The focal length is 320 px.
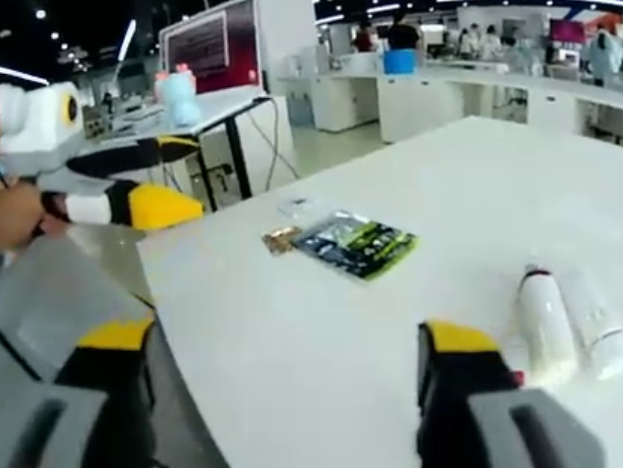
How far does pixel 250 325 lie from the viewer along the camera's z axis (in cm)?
32.9

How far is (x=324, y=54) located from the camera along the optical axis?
143.51 inches

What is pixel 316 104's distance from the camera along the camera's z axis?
3783mm

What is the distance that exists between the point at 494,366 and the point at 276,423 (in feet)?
0.665

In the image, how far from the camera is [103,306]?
288 millimetres

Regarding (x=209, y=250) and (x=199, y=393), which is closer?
(x=199, y=393)

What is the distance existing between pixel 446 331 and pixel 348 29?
598.5 cm

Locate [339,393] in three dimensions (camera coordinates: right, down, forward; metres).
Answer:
(0.026, 0.139, 0.248)

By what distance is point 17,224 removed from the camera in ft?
0.557

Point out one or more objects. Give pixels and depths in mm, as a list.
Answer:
- white bench (385, 375): 257 mm
- green packet (355, 243): 435 mm

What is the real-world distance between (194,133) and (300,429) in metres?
0.458

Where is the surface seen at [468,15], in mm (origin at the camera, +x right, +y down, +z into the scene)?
(2884, -3617, 4019)

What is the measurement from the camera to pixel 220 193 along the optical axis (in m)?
2.175

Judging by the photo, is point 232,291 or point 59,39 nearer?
point 232,291

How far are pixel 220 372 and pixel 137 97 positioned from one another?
17.783ft

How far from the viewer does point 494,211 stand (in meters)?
0.454

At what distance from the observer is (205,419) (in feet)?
0.752

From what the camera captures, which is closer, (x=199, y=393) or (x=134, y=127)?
(x=199, y=393)
